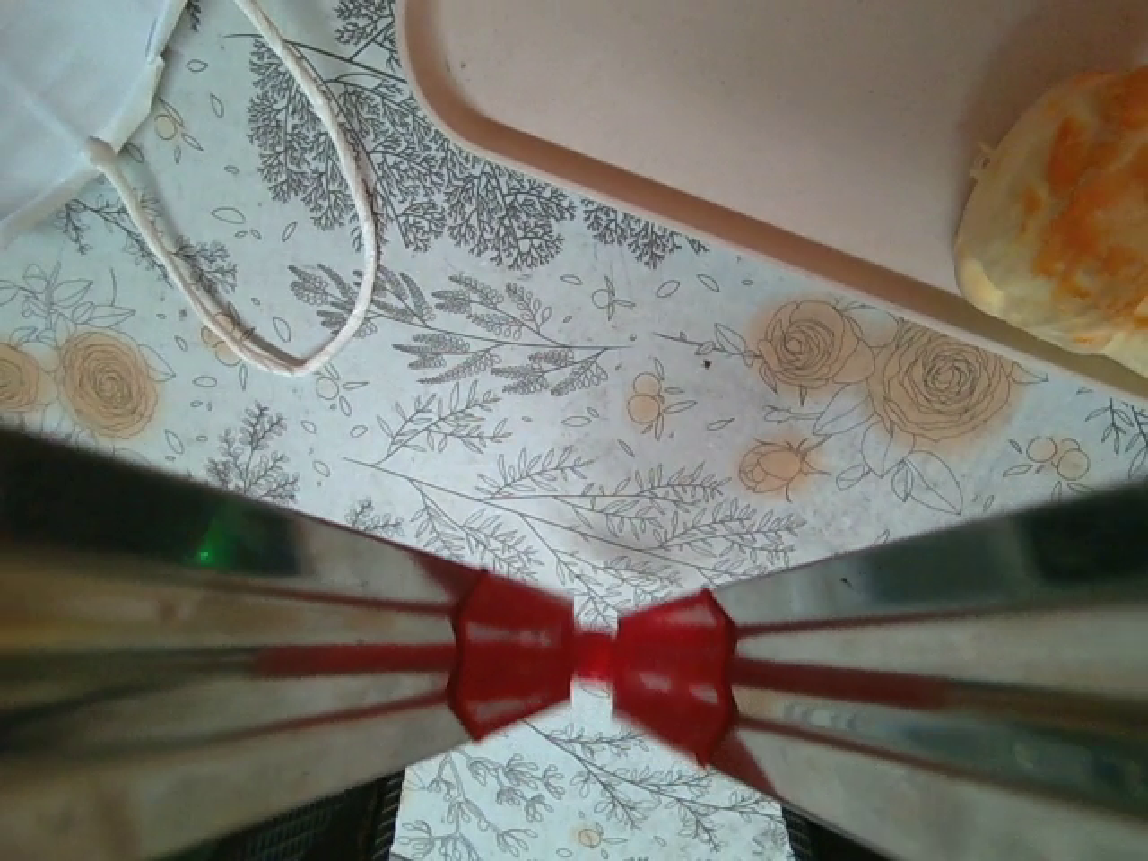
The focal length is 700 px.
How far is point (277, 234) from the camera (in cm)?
22.1
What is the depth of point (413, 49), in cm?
18.8
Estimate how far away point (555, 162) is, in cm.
19.8
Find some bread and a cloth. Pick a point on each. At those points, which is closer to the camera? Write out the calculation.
Bread: at (1053, 225), depth ≈ 14.9 cm
Cloth: at (603, 408), depth ≈ 22.2 cm
Depths: 14.9 < 22.2
Closer: bread
